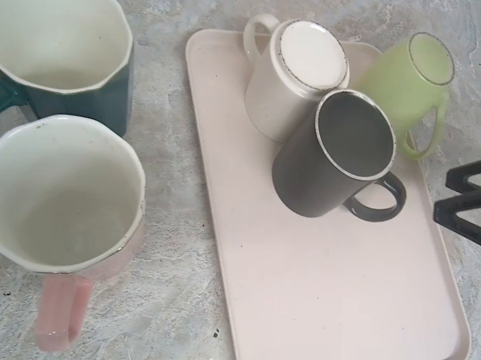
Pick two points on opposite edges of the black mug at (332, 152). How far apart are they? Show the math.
Real size ~ 10.3 cm
Edge pixels: (280, 149), (394, 157)
Size in the image = sqrt((394 - 280)**2 + (157 - 149)**2) = 114 px
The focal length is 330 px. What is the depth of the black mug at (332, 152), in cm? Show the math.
Distance = focal length * real size / size in the image = 330 * 10.3 / 114 = 29.8 cm
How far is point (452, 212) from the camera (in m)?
0.238
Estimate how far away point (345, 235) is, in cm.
36.3
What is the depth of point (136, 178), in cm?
19.4
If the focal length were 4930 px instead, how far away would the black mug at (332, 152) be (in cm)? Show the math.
Distance = focal length * real size / size in the image = 4930 * 10.3 / 114 = 445.4 cm
